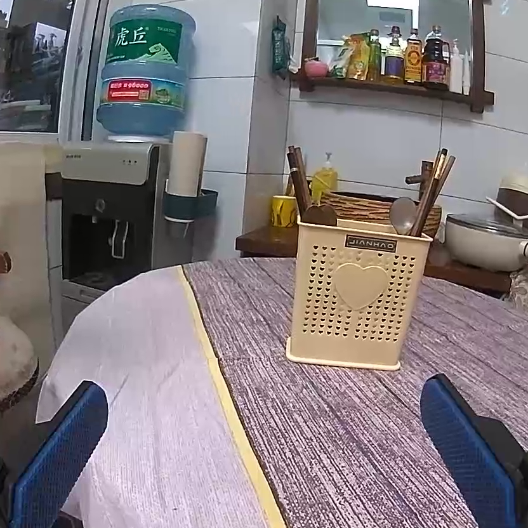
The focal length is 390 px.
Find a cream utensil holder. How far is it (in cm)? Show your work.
Location: (358, 271)
Edges: (294, 288), (415, 300)
Size in pixels = √((415 − 294)² + (300 − 288)²) = 122 px
Actual size ≈ 13.1 cm
Distance = focal length × actual size / size in pixels = 390 × 13.1 / 122 = 41.9 cm
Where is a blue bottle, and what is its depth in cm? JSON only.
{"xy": [146, 65], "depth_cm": 90.5}
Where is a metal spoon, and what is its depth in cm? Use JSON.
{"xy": [404, 211], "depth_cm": 42.2}
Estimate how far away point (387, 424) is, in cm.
31.7
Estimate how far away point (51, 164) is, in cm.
97.4
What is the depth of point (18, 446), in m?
0.069
